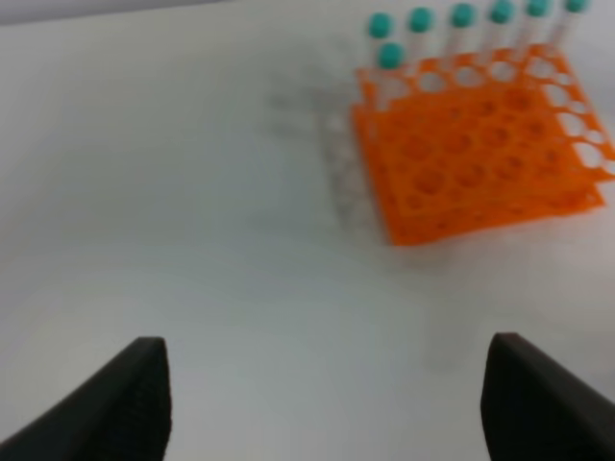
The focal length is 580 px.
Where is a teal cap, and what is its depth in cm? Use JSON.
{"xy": [391, 52], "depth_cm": 47.1}
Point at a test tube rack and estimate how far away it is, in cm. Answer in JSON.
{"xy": [504, 146], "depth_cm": 51.2}
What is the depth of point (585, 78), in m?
0.635
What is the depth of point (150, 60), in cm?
62.9
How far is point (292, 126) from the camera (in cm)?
58.5
